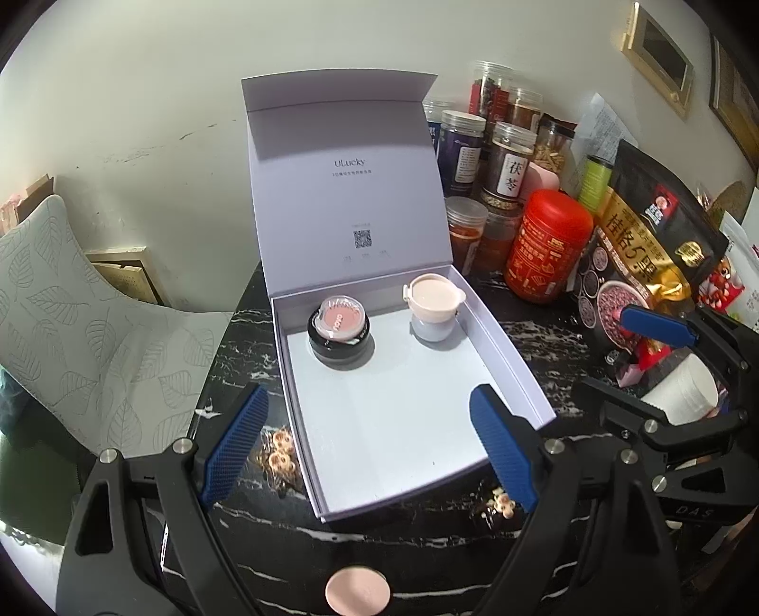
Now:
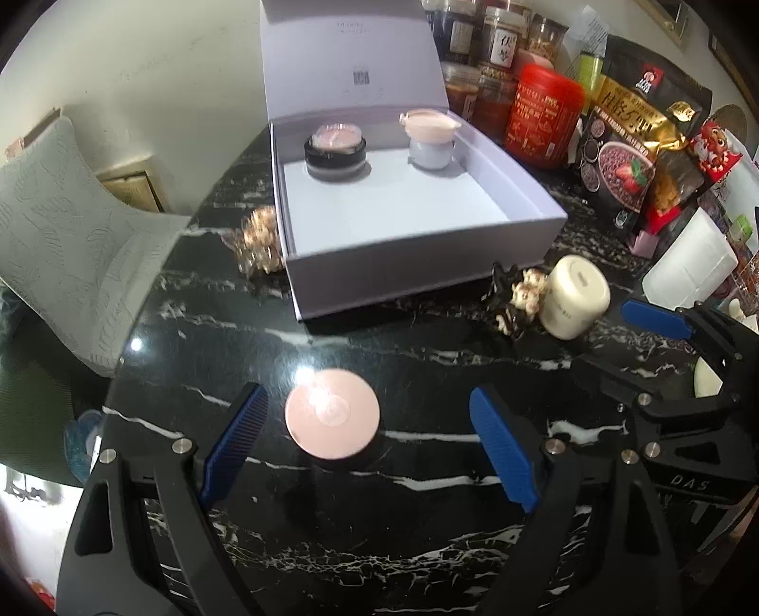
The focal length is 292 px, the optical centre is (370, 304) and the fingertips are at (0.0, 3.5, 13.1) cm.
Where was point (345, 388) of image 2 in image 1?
[365, 582]
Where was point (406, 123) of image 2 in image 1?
[410, 301]
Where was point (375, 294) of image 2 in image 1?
[384, 497]
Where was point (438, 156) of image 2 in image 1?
[441, 331]
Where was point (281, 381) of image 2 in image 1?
[312, 572]
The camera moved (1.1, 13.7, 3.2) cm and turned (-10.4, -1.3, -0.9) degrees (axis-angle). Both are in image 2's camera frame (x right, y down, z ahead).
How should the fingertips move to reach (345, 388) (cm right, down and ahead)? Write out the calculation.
Match in image 1: (365, 582)
Lens distortion: too large to triangulate
Depth by eye ≈ 15.0 cm
Right of the camera ≈ -1.3 cm
Down from the camera ≈ 4.5 cm
Offset = (right, down, depth) − fingertips = (-1.3, 4.5, 15.0) − (0.0, 3.5, 13.1) = (-1.3, 1.0, 1.9) cm
Would closing now pinch that exact spot? no
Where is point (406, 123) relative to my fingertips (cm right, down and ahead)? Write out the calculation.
Match in image 1: (410, 301)
Lens distortion: too large to triangulate
Depth by eye ≈ 26.8 cm
Right of the camera ≈ 3.8 cm
Down from the camera ≈ -19.3 cm
Offset = (right, down, depth) − fingertips = (3.8, -19.3, 26.8) − (0.0, 3.5, 13.1) = (3.8, -22.8, 13.7) cm
Would closing now pinch that exact spot? no
